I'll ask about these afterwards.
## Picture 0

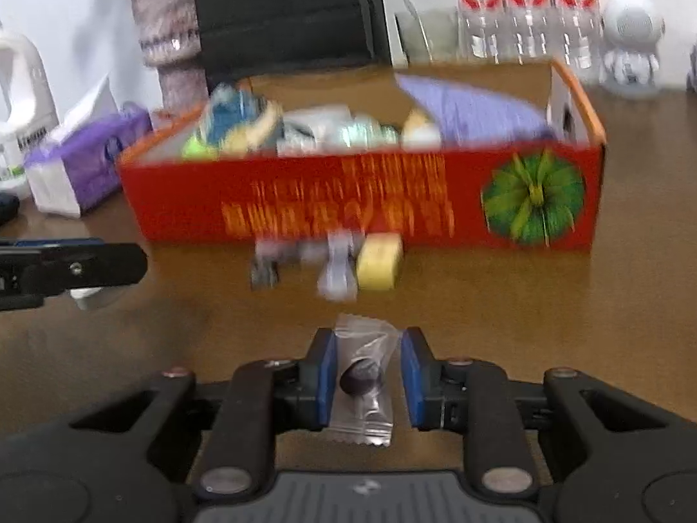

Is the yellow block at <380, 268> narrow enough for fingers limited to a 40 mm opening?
Yes.

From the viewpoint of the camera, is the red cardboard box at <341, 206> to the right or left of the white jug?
right

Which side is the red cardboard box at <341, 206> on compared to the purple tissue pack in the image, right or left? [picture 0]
right

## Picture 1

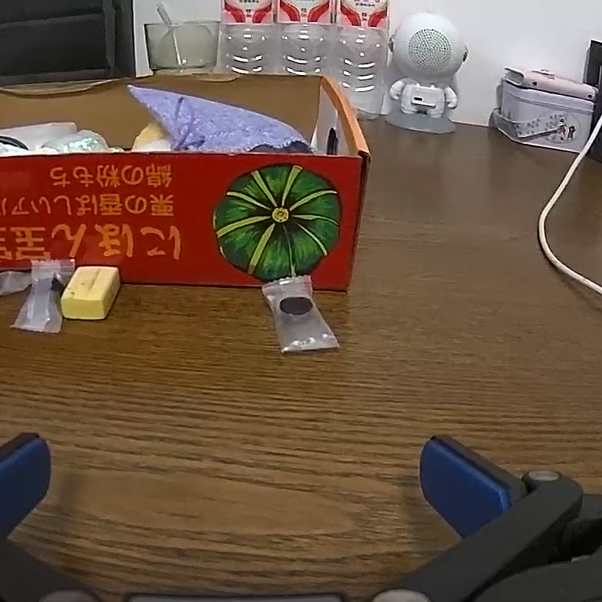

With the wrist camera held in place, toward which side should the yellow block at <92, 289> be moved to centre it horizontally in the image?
right

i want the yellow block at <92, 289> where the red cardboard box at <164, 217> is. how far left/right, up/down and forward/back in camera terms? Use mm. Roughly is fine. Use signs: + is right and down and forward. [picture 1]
(34, -34, 4)

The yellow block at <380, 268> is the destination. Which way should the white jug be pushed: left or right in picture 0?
right

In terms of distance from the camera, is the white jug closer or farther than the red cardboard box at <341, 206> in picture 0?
farther

